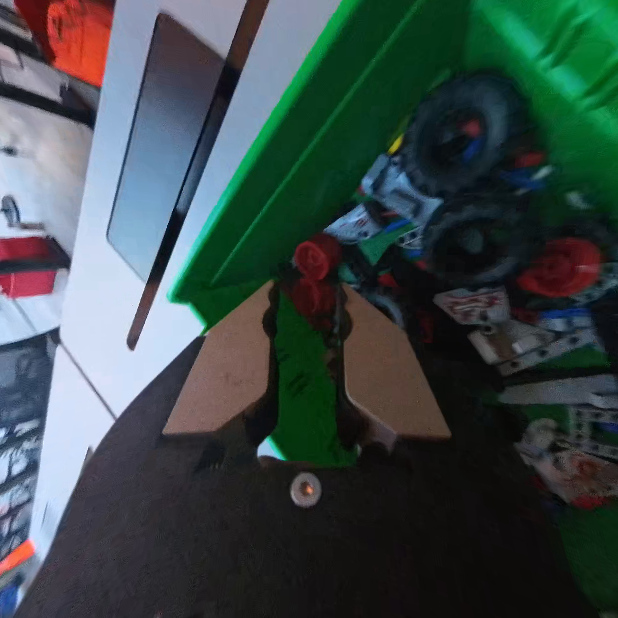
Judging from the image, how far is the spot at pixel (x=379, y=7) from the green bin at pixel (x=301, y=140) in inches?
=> About 1.9 inches.
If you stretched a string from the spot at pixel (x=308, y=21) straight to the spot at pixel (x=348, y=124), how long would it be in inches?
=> About 5.0 inches.
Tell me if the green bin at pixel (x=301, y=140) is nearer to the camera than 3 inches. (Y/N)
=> N.
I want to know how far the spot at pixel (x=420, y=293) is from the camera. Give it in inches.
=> About 7.2 inches.
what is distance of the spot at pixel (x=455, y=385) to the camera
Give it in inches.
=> About 3.0 inches.
